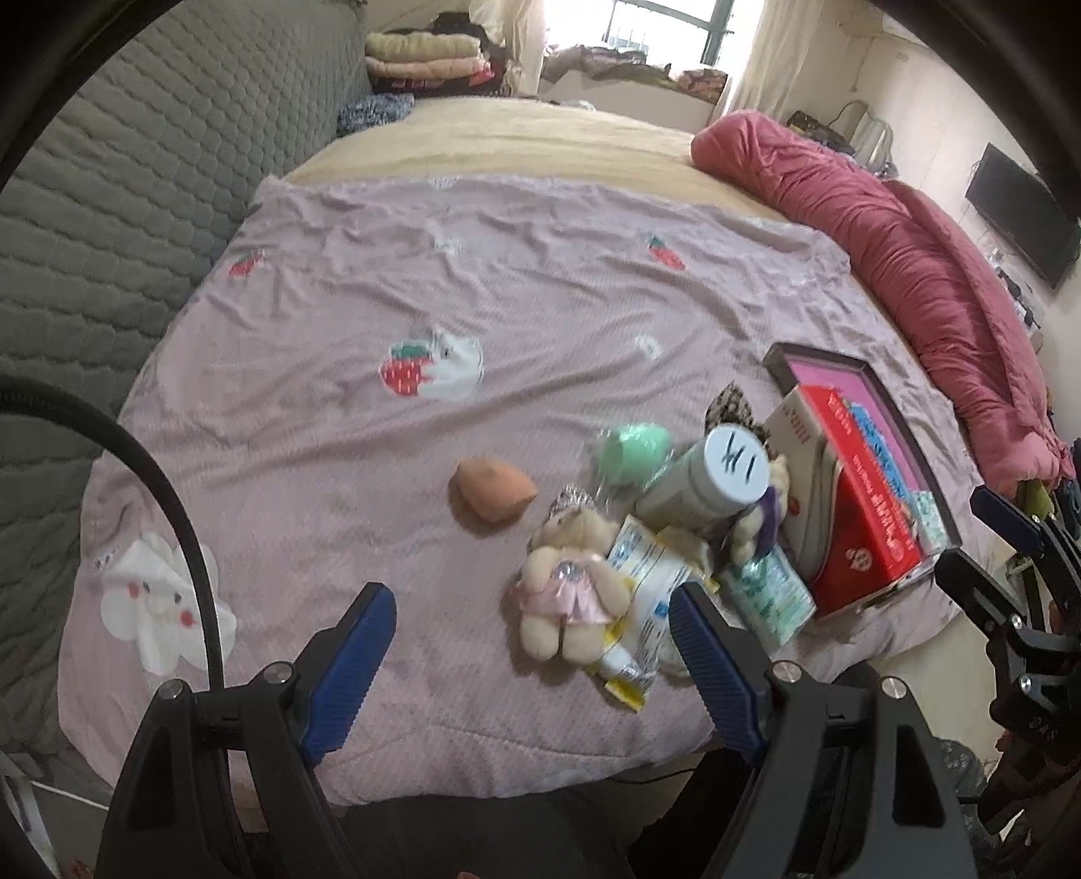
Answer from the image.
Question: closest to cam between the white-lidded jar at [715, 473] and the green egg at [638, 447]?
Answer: The white-lidded jar

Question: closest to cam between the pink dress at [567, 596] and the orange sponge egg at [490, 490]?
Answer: The pink dress

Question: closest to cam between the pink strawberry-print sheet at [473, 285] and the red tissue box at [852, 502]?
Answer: The red tissue box

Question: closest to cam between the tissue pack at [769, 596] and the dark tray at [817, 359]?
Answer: The tissue pack

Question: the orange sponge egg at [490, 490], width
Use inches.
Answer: 1.9 in

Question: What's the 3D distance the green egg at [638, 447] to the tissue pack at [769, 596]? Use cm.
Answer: 14.4 cm

